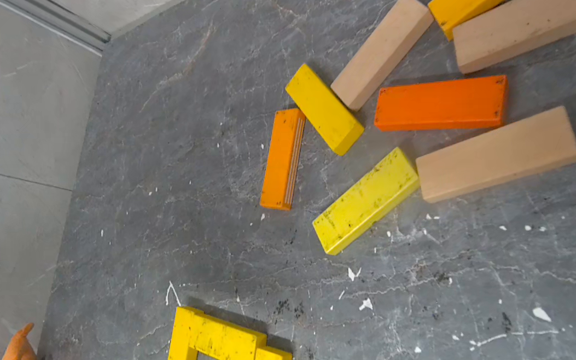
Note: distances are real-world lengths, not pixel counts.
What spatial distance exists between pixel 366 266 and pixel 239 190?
0.543 ft

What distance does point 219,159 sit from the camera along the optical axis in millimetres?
423

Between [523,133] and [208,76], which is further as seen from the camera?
[208,76]

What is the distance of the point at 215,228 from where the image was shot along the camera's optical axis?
399 millimetres

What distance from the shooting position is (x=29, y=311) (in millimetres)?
672

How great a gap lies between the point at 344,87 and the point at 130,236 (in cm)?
35.8

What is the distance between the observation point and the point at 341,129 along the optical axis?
302mm

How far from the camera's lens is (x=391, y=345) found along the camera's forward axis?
24.9 centimetres

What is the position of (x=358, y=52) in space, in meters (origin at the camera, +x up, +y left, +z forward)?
(0.106, -0.063, 0.330)

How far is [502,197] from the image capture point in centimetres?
22.5

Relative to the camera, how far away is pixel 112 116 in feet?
2.09

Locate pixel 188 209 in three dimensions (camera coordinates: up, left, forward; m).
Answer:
(-0.033, 0.114, 0.438)

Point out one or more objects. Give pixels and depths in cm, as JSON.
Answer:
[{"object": "building blocks", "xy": [440, 101], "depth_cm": 25.3}]

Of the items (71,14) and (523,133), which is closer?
(523,133)

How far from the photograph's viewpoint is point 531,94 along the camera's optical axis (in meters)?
0.23

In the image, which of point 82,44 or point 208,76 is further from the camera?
point 82,44

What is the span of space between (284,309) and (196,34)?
1.225 ft

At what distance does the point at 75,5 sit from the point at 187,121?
387 mm
